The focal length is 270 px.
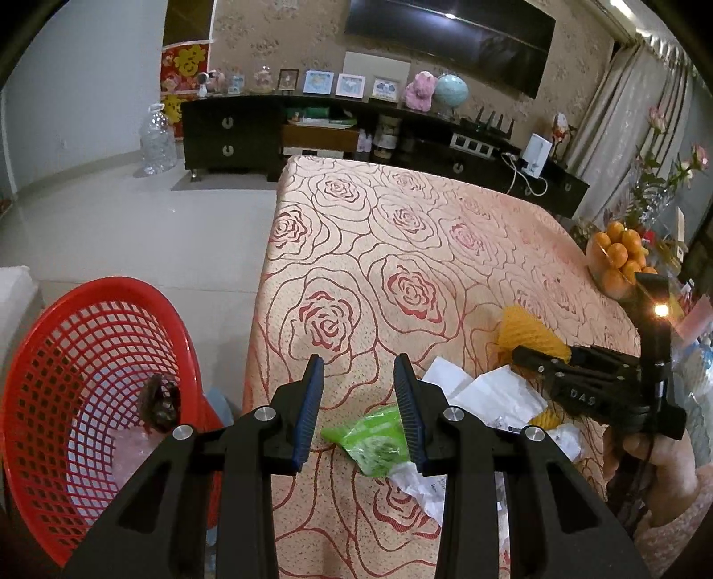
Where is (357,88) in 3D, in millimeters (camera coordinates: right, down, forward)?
(6, -931, 977)

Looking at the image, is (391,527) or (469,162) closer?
(391,527)

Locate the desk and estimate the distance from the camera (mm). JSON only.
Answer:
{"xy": [401, 232], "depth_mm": 354}

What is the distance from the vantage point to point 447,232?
1.246ft

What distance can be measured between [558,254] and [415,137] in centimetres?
95.6

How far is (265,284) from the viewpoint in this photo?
0.251 meters

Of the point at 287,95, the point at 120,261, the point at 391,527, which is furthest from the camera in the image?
the point at 287,95

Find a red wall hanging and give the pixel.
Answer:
(186,71)

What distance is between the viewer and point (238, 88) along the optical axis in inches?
36.30

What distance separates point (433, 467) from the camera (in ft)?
0.210

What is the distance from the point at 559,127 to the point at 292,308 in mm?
1977

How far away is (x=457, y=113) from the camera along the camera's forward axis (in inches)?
49.33

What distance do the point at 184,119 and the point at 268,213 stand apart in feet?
2.156

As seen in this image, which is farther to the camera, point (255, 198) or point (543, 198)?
point (543, 198)

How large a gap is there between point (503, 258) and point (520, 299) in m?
0.086

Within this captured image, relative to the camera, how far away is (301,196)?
1.228 feet

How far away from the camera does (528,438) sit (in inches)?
2.41

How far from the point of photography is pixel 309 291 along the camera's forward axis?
255 millimetres

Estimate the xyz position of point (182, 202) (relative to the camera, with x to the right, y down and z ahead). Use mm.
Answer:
(-778, -421, 1009)
